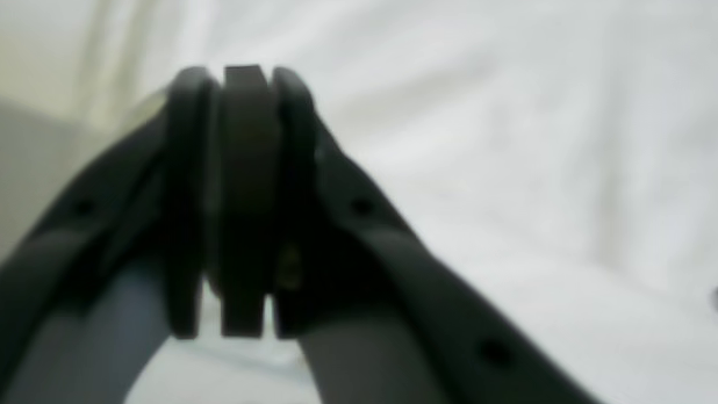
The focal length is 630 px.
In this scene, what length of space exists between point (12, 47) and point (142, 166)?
117mm

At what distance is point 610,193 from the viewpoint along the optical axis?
0.820ft

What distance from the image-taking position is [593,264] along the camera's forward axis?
0.806 feet

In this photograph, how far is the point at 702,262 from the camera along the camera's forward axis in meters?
0.26

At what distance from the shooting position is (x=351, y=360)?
0.09 m

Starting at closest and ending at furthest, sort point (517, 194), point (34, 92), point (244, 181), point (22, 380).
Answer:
point (22, 380)
point (244, 181)
point (34, 92)
point (517, 194)

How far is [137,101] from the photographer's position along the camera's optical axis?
18.4 cm

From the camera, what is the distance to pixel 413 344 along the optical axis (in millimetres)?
71

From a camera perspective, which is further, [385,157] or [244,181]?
[385,157]

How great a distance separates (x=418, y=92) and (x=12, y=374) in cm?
18.2

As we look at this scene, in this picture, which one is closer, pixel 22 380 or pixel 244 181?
pixel 22 380

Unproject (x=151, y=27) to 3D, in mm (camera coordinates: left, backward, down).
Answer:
(65, -186, -55)

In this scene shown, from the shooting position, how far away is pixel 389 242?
83 millimetres

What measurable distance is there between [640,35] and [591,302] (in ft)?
0.34

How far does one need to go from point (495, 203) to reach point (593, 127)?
0.164 feet

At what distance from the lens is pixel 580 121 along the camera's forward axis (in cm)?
24.7

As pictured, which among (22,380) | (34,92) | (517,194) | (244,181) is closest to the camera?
(22,380)

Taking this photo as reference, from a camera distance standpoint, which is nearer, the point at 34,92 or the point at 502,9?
the point at 34,92

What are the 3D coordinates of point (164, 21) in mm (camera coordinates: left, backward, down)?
(61, -188, -57)

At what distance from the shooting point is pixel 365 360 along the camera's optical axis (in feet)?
0.27

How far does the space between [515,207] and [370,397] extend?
0.528 ft

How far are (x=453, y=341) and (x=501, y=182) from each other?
16.9 centimetres

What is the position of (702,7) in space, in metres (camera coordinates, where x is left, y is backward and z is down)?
(-0.132, -0.273, -0.078)
